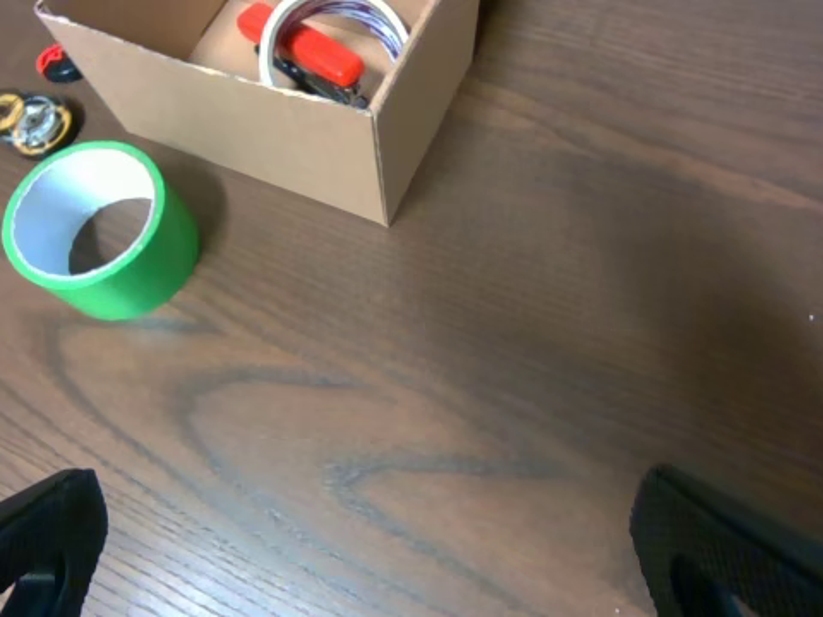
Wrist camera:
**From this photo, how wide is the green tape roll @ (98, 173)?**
Around 3.9 in across.

